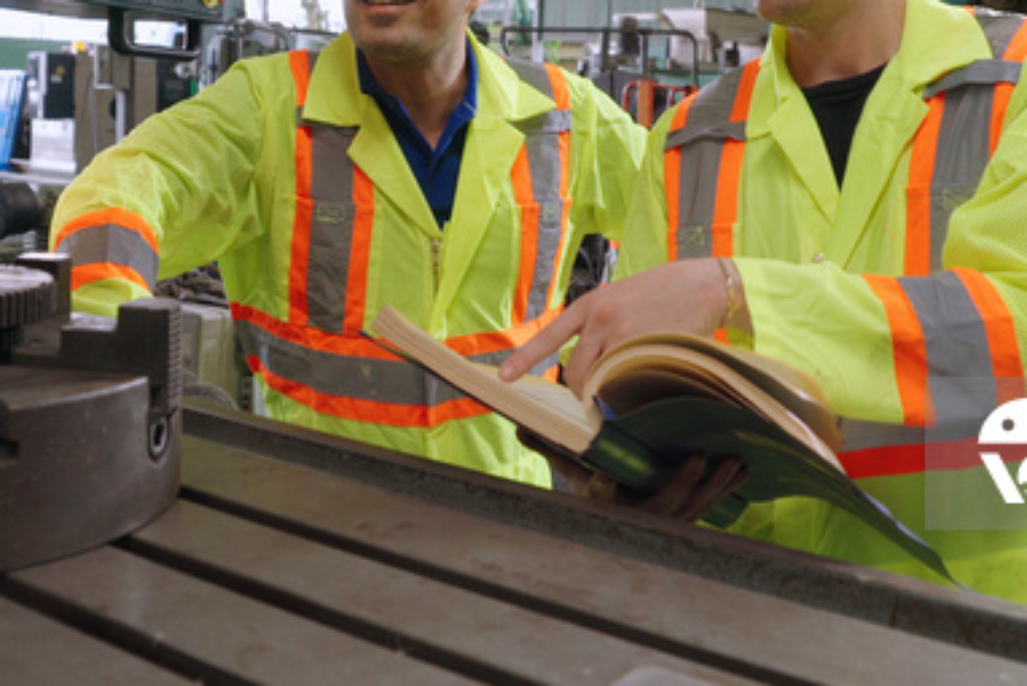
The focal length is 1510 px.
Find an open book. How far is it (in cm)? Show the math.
Location: (676, 421)
Edges: (369, 334), (950, 577)
Size in the image = √((950 - 369)² + (577 - 334)²) = 630 px
Real size ≈ 46.3 cm
Depth = focal length · real size / size in the image = 1510 · 46.3 / 630 = 111.0 cm
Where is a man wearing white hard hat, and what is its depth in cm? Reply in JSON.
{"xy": [875, 173], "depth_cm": 151.6}
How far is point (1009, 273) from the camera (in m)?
1.268
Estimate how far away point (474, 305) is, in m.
1.901
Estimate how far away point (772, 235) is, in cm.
159.2
